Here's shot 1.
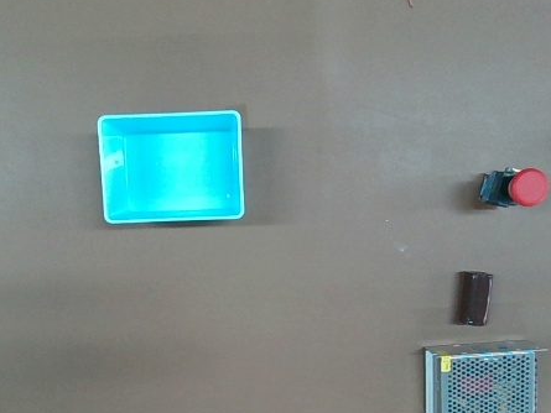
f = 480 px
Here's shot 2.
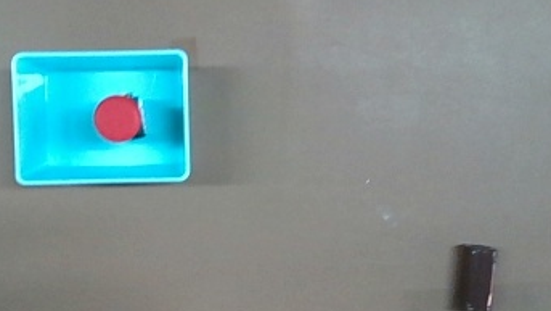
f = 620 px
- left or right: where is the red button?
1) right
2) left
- 2)
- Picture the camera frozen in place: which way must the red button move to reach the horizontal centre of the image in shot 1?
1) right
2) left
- 2)
